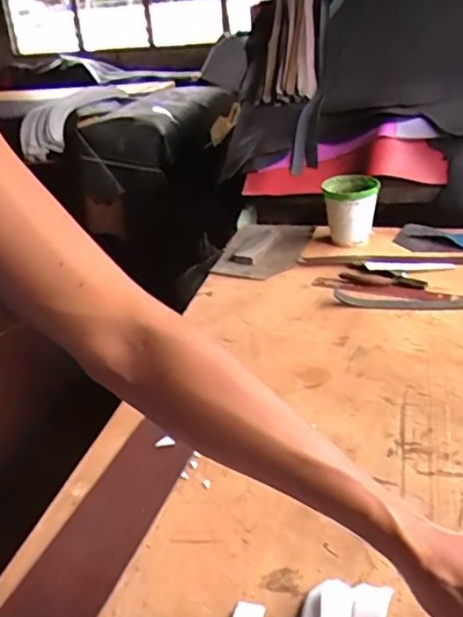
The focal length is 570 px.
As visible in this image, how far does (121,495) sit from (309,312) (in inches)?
19.91

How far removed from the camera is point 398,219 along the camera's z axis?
1.34 m

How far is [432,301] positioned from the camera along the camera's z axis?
101.5 cm

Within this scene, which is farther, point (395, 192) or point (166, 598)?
point (395, 192)

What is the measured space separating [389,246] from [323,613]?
87.2 cm

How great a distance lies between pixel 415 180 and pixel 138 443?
955 millimetres

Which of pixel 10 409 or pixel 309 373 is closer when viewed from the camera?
pixel 10 409

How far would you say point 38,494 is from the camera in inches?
26.83

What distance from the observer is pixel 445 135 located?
1333 millimetres

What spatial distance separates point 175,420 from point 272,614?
0.888 feet

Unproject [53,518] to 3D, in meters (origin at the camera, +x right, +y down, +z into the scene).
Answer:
(-0.212, 0.250, 0.672)

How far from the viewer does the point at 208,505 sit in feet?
2.16

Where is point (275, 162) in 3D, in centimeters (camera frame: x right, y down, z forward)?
(11.8, -39.8, 154.9)

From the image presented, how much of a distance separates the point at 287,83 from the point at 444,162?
587 mm

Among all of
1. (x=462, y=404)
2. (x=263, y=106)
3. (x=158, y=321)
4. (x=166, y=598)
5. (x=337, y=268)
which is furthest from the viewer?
(x=263, y=106)

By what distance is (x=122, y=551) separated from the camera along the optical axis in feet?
2.22

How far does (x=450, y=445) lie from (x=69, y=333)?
533mm

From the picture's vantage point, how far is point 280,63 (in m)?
1.83

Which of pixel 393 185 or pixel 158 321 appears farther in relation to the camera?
pixel 393 185

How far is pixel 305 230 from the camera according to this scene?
135.7 cm

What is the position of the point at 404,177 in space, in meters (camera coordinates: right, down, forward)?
(0.413, -0.312, 1.361)

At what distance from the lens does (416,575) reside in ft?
1.28

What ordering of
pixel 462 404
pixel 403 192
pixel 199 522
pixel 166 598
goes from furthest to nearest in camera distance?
pixel 403 192 > pixel 462 404 > pixel 199 522 > pixel 166 598
